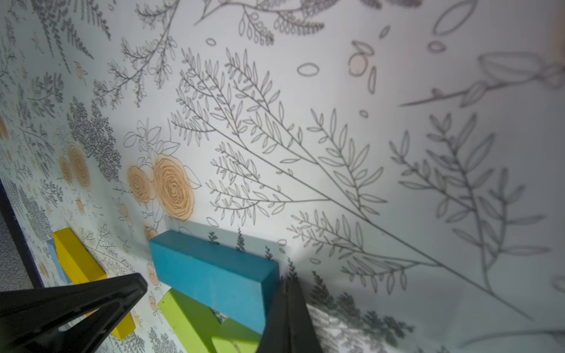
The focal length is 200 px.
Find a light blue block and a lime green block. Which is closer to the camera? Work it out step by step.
Light blue block: at (230, 280), depth ≈ 9.5 cm
Lime green block: at (193, 321), depth ≈ 12.5 cm
Comparison: 9.5 < 12.5
Closer to the camera: light blue block
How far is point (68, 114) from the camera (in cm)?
17.5
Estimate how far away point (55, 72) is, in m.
0.167
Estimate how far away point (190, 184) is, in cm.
11.4
